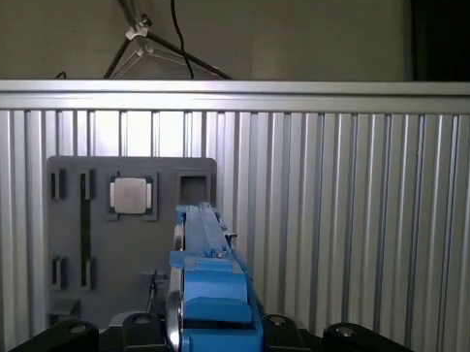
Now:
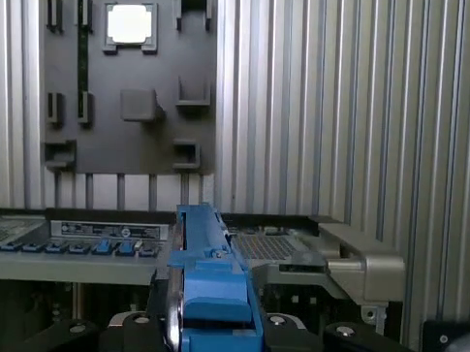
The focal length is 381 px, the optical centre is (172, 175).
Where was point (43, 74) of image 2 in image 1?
[47, 236]
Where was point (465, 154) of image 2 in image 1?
[457, 314]
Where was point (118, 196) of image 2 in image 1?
hidden
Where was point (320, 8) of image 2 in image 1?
[316, 175]
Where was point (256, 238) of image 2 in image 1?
out of view
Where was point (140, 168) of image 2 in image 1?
hidden
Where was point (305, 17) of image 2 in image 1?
[302, 183]
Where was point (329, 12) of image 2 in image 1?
[324, 179]
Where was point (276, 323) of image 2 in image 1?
on the gripper
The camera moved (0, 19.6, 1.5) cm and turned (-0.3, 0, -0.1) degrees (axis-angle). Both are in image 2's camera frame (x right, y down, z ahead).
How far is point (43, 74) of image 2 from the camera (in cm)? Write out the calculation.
In image 1: (47, 236)
Lens distortion: small
With the camera's turn undone = (47, 236) rotated by (0.3, 0, 0.1) degrees = (47, 234)
Disparity in y = 234 − 74 = 160 px
Pixels from centre = 234 − 175 = 59 px
Depth = (focal length × move down − pixels from centre × move ahead) / disparity = (381 × 19.6 − 59 × 1.5) / 160 = (7467.6 − 88.5) / 160 = 7379.1 / 160 = 46.1 cm
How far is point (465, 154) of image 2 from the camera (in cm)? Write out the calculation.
In image 1: (457, 314)
Lens distortion: small
With the camera's turn undone = (457, 314) rotated by (0.3, 0, 0.1) degrees = (456, 312)
Disparity in y = 312 − 154 = 158 px
Pixels from centre = 312 − 175 = 137 px
Depth = (focal length × move down − pixels from centre × move ahead) / disparity = (381 × 19.6 − 137 × 1.5) / 158 = (7467.6 − 205.5) / 158 = 7262.1 / 158 = 46.0 cm
